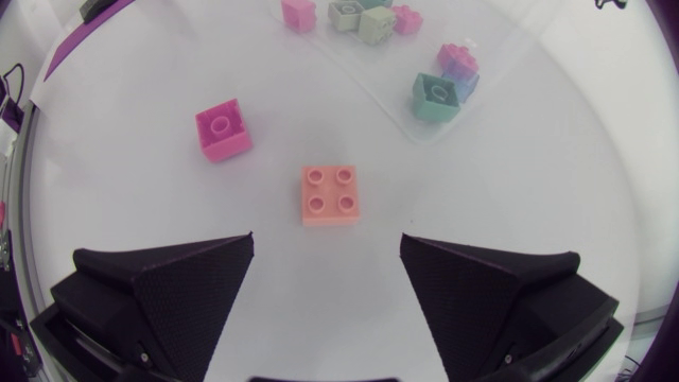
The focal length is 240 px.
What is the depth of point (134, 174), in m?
0.145
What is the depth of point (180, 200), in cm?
14.2
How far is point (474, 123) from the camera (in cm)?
18.6
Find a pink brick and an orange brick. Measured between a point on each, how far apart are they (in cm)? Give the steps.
Pink brick: at (224, 131), depth ~ 14.0 cm
Orange brick: at (330, 193), depth ~ 13.1 cm
Gap in the image plane ~ 7.7 cm
Depth gap = 14.0 - 13.1 = 0.9 cm
Total distance = sqrt(gap in the image plane**2 + depth gap**2) = sqrt(7.7**2 + 0.9**2) = 7.8 cm
